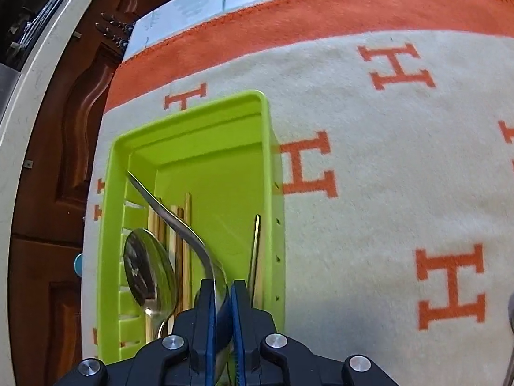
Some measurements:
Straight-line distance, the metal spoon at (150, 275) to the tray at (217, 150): 9.5cm.
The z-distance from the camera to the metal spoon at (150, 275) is 16.2cm.
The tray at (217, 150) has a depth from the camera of 18.5cm.
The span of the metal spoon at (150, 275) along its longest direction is 6.3cm.
